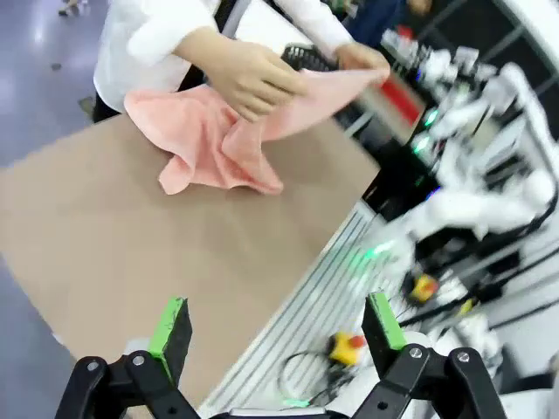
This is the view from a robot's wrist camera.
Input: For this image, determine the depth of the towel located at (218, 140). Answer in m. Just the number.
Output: 0.809
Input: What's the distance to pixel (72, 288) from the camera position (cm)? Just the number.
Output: 46.5
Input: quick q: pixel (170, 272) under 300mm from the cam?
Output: no
